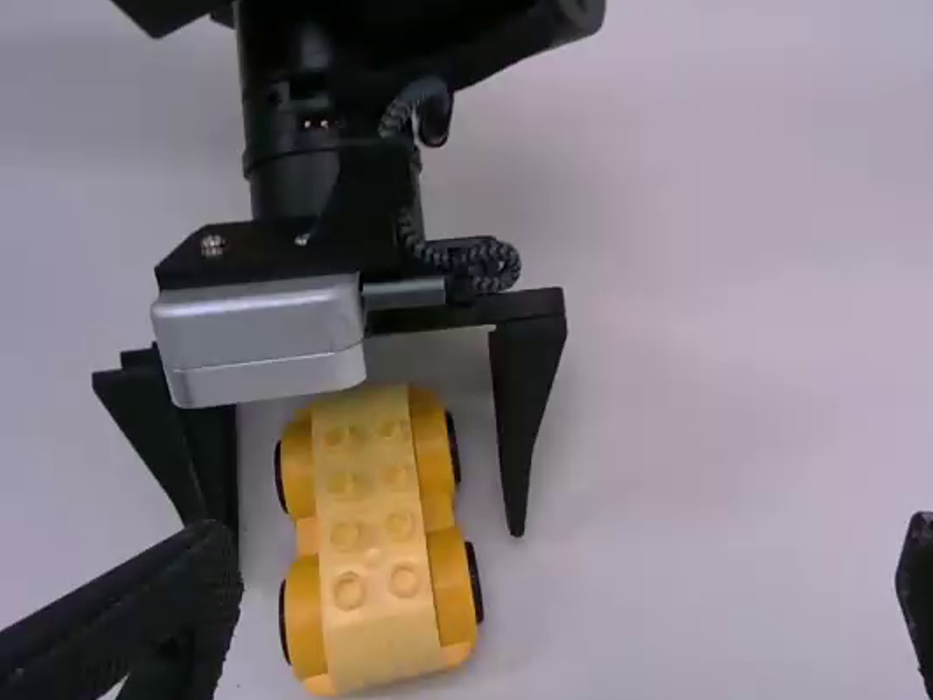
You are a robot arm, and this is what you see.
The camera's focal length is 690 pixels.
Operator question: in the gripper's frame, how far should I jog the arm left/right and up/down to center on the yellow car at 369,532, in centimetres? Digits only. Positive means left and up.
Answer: (+5.9, -7.9)
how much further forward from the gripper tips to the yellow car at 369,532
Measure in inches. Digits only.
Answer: 3.4
